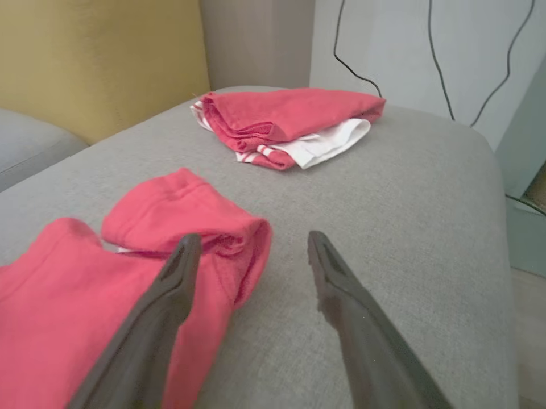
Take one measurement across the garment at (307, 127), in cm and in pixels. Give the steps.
Actual span ~ 18.6 cm
Edges: (214, 132), (369, 125)
Span in the image = sqrt((369 - 214)**2 + (132 - 125)**2) = 155 px
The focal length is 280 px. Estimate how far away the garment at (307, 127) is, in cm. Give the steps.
Depth = focal length * actual span / span in the image = 280 * 18.6 / 155 = 33.6 cm
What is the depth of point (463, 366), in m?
0.163
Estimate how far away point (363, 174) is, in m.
0.284
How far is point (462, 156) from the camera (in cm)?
32.3
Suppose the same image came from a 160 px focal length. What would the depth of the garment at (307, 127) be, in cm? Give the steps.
Depth = focal length * actual span / span in the image = 160 * 18.6 / 155 = 19.2 cm
